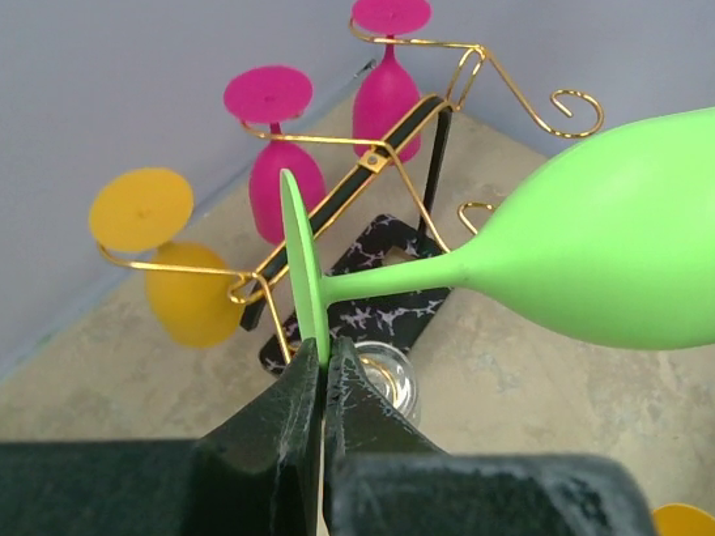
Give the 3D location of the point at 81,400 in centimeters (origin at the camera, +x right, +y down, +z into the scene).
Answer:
(-31.4, 15.1, 57.5)

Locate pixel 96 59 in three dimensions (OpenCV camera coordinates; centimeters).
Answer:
(-26.1, -20.8, 50.0)

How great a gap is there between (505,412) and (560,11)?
0.514m

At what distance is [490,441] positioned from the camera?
55.9 cm

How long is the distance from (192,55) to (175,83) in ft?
0.125

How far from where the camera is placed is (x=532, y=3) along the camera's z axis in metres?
0.670

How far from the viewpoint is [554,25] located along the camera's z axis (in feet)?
2.199

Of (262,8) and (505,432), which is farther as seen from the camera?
(262,8)

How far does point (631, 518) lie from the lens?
3.1 cm

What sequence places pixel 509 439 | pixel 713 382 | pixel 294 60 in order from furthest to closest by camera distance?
pixel 294 60, pixel 713 382, pixel 509 439

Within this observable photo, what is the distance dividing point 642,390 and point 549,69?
1.468 ft

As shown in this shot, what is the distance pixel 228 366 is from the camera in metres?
0.599

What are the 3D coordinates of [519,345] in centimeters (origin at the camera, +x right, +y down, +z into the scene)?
(19.7, 9.4, 61.9)

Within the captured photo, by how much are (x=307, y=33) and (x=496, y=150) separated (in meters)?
0.334

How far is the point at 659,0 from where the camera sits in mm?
575

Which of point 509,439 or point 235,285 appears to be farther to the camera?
point 509,439

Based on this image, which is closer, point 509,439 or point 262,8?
point 509,439

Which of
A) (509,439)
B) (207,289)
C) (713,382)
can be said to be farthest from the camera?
(713,382)

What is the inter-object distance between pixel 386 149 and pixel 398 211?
32.5 cm

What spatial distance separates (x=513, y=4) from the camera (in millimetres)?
689

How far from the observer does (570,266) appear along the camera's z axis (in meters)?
0.149

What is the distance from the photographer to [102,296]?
646mm

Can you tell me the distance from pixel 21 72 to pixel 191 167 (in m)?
0.250
